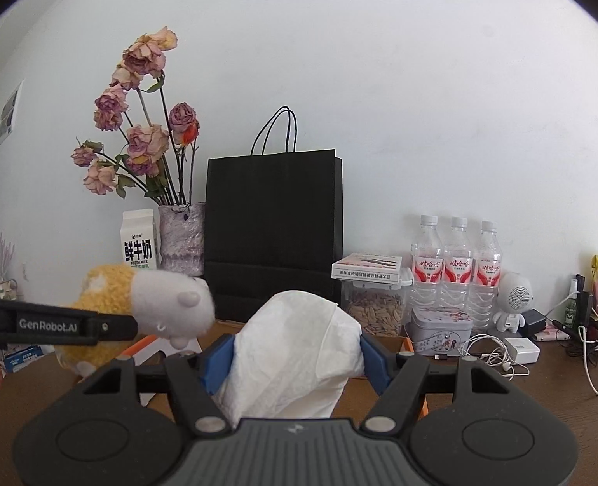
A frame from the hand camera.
What's the z-distance of the decorated tin at x=440, y=329 from the camera, in centimeters? Tell me briefly. -> Around 41.0 centimetres.
The small white robot-shaped speaker at x=515, y=301: more than 20 centimetres from the lens or not? Yes or no? -> Yes.
From the camera, how far is the crumpled white tissue pack at x=296, y=349, in centimeters? Tell me briefly. -> The camera is 11.9 centimetres from the crumpled white tissue pack at x=296, y=349.
How far into the scene is the surface at x=161, y=256, counting from the camera, in centimeters? Tell me briefly. -> 55.0 centimetres from the camera.
What depth would a depth sensor at the camera report for the black paper bag at x=273, y=224, in centimeters? Tell me briefly. -> 49.3 centimetres.
Give the depth of the surface at x=426, y=207 relative to the camera. (Unit: centimeters) Tell me briefly. -> The camera is 52.1 centimetres from the surface at x=426, y=207.
